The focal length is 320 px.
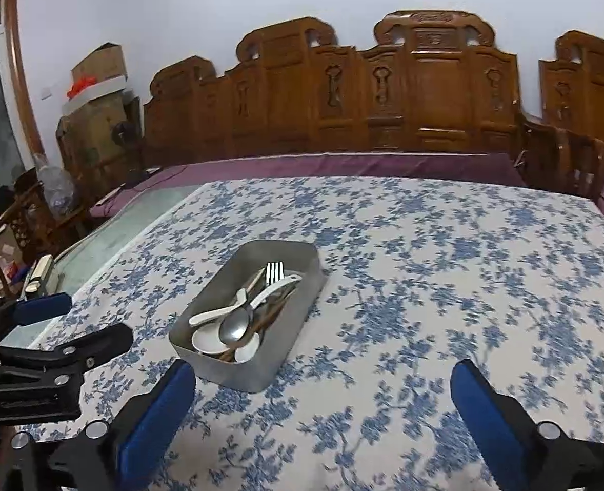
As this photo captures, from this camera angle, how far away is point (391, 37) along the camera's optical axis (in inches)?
43.96

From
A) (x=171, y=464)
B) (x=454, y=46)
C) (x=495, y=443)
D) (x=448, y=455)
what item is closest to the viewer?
(x=495, y=443)

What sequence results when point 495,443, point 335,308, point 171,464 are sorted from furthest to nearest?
1. point 335,308
2. point 171,464
3. point 495,443

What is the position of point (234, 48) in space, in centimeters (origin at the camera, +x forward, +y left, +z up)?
(143.3, 37.5, 105.7)

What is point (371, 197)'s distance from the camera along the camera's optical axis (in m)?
0.65

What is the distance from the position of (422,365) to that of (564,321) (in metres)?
0.20

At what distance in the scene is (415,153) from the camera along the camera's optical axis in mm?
1191

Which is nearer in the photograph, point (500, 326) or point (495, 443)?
point (495, 443)

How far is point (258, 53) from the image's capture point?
4.528 ft

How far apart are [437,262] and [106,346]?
420 millimetres

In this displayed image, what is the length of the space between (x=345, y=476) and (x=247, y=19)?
5.872 ft

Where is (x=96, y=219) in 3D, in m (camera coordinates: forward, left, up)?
(1.468, 1.126, 0.166)

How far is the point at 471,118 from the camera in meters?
1.09

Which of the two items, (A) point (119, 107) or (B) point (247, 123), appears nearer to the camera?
(B) point (247, 123)

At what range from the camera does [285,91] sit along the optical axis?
54.93 inches

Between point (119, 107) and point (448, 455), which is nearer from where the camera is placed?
point (448, 455)

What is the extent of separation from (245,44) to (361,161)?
90.7 cm

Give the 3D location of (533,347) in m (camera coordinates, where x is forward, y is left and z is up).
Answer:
(0.270, -0.259, -0.108)

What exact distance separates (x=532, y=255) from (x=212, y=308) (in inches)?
18.98

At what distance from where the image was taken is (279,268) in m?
0.44

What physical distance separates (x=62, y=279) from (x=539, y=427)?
0.89m

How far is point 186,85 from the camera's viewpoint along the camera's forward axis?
1.61 m

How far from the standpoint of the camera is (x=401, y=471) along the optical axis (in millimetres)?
204
